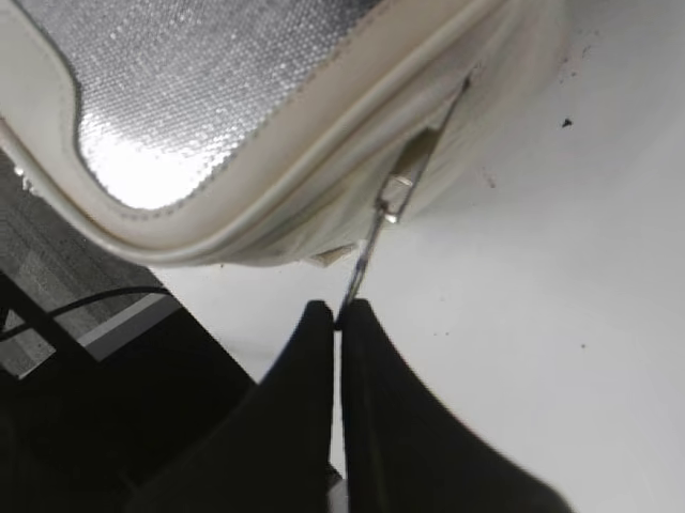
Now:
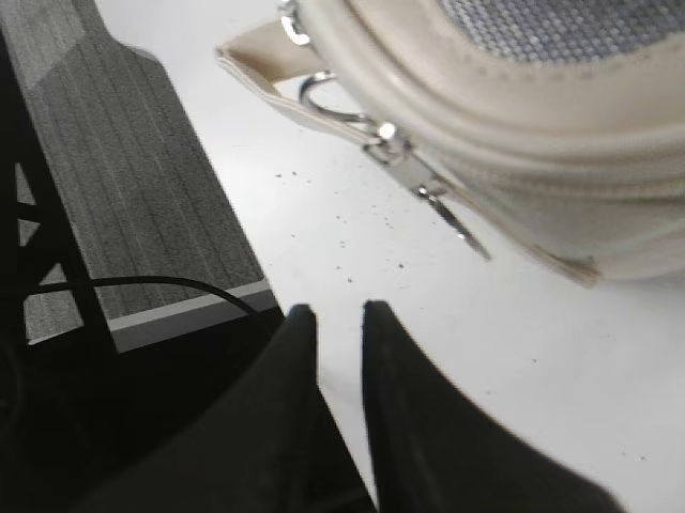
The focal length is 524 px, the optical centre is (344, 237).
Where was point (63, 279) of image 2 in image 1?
[21, 321]
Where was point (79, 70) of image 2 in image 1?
out of view
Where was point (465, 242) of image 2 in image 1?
hidden
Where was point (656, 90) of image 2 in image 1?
[210, 222]
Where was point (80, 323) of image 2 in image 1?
[52, 350]
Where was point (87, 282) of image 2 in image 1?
[44, 317]
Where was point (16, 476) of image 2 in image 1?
[39, 491]
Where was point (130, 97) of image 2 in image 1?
hidden
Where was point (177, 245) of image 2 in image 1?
hidden
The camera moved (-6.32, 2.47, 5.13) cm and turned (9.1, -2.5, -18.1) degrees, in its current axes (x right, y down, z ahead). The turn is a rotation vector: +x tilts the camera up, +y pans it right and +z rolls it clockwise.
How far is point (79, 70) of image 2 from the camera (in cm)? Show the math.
Match in image 1: out of view, so can't triangulate
Depth by eye ≈ 141.8 cm
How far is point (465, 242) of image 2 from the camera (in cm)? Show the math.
Match in image 1: hidden, so can't triangulate
Depth by eye ≈ 21.0 cm
